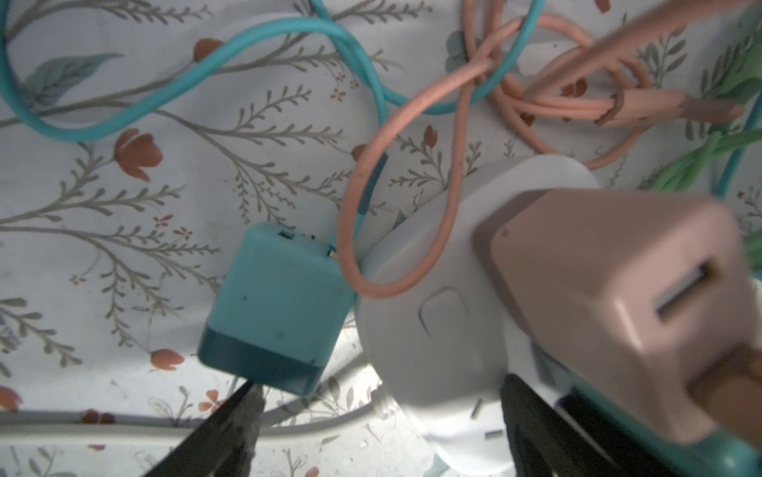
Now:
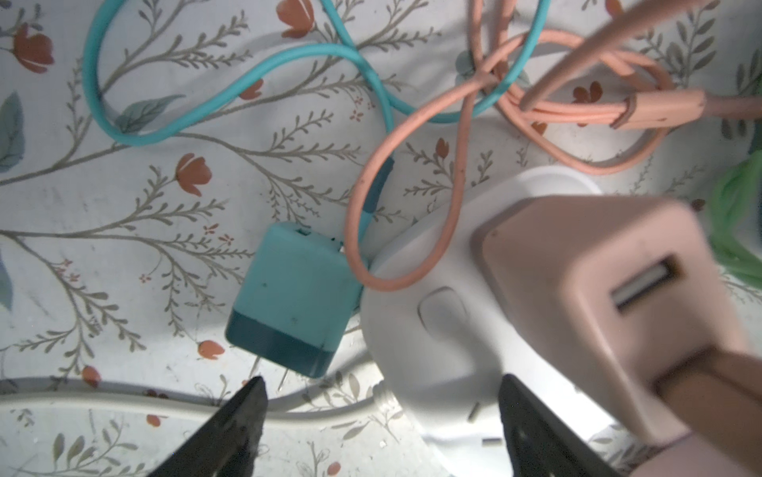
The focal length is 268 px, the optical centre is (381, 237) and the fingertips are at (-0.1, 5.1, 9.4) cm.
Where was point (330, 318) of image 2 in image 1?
[322, 330]
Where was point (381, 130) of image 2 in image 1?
[366, 114]
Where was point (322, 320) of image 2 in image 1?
[313, 334]
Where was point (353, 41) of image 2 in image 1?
[333, 9]
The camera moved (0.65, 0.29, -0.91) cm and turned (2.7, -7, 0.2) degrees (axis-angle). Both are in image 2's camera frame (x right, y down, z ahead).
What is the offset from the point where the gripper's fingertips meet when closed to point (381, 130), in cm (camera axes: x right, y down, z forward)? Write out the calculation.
Same point in image 1: (366, 114)
Lens distortion: small
With the camera's turn undone = (366, 114) rotated by (-2.7, 7, -0.2) degrees = (398, 129)
Shift in x = 398 - 381 = 17 px
Pixels from centre = 398 - 381 = 17 px
Depth = (focal length * move right - pixels from centre * move ahead) / shift = (268 * 0.65 - 17 * (-0.91)) / 17 = (174.2 - (-15.47)) / 17 = 189.67 / 17 = 11.2 cm
Right of the camera: about 0.0 cm
Down from the camera: about -4.2 cm
From the fingertips = (right, down, depth) - fingertips = (0.0, -4.2, 11.2) - (-0.1, 5.1, 9.4) = (0.1, -9.3, 1.8) cm
Would closing now pinch that exact spot? no
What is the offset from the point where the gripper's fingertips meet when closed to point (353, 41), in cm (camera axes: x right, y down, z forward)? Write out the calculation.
Same point in image 1: (333, 9)
Lens distortion: small
With the camera's turn undone = (333, 9) rotated by (-2.7, 7, -0.2) degrees = (367, 33)
Shift in x = 367 - 353 = 14 px
Pixels from centre = 367 - 381 = -14 px
Depth = (focal length * move right - pixels from centre * move ahead) / shift = (268 * 0.65 - (-14) * (-0.91)) / 14 = (174.2 - 12.74) / 14 = 161.46 / 14 = 11.5 cm
Right of the camera: about -1.2 cm
Down from the camera: about -7.9 cm
From the fingertips = (right, down, depth) - fingertips = (-1.2, -7.9, 11.5) - (-0.1, 5.1, 9.4) = (-1.1, -13.0, 2.1) cm
Would closing now pinch that exact spot? no
